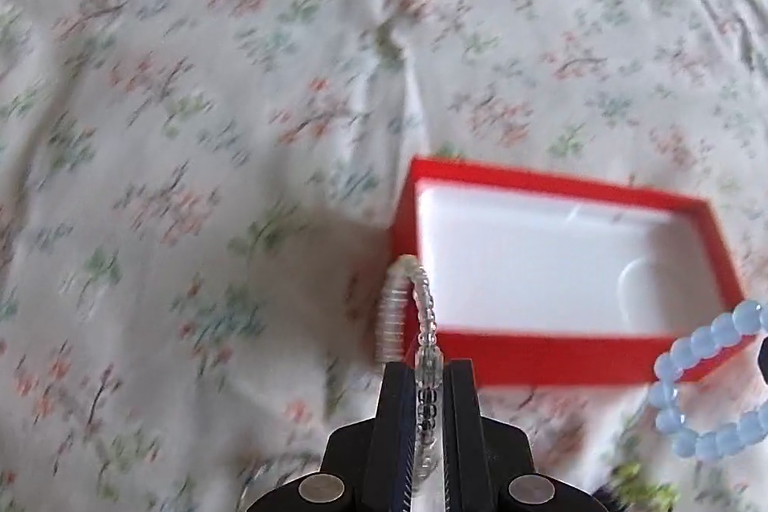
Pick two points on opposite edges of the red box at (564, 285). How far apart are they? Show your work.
True size ≈ 10.9 cm
Opposite edges: (551, 385), (579, 179)
Size in pixels = √((579 - 551)² + (385 - 179)²) = 208 px
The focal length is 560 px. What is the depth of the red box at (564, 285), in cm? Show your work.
Distance from the camera = focal length × true size / size in pixels = 560 × 10.9 / 208 = 29.3 cm
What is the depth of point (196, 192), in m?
0.29
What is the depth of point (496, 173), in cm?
28.2
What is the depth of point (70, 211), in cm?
26.2
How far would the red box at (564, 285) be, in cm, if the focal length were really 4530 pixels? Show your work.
Distance from the camera = focal length × true size / size in pixels = 4530 × 10.9 / 208 = 237.4 cm
